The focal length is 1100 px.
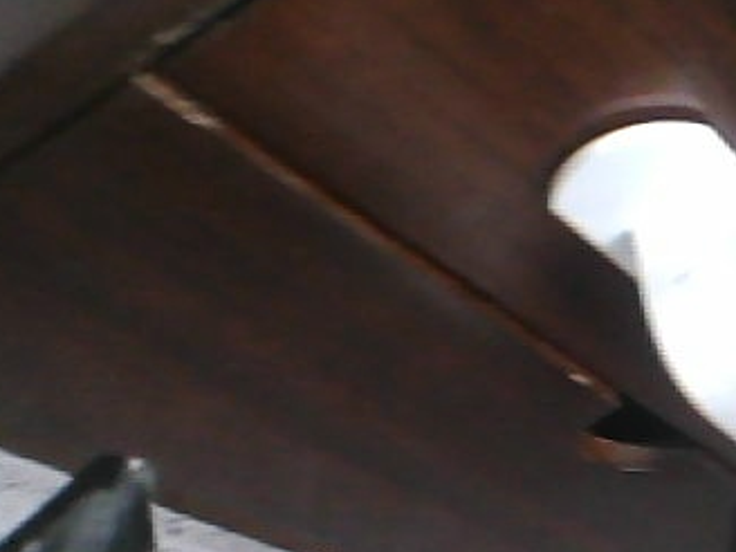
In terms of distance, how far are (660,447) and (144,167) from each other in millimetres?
154

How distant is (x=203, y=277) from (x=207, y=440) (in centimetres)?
6.4

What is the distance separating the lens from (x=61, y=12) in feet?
0.52

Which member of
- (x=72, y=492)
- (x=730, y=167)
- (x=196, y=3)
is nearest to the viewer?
(x=72, y=492)

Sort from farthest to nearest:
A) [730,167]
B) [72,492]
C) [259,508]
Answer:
[259,508] → [730,167] → [72,492]

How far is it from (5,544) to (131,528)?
2.4 centimetres

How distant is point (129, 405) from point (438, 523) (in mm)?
99

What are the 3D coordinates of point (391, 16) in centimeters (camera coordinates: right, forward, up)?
(0.3, 15.4, 3.6)

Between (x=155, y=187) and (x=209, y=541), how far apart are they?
0.458 feet

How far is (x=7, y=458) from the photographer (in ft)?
0.85

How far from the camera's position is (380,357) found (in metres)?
0.23

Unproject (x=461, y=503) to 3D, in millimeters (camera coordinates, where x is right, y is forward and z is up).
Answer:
(24, 289, -59)

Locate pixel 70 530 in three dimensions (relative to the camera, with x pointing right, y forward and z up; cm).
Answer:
(-2.6, 10.0, -2.2)

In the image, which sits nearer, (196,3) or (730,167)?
(196,3)

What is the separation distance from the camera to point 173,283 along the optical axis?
203 millimetres

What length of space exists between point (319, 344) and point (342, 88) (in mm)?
70

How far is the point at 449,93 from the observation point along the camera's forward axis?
6.54 inches

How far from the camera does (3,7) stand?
0.579 ft

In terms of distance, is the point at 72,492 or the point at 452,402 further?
the point at 452,402

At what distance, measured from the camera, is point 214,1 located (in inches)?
5.98

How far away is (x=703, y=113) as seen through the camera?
17.1 centimetres

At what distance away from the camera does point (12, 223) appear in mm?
188
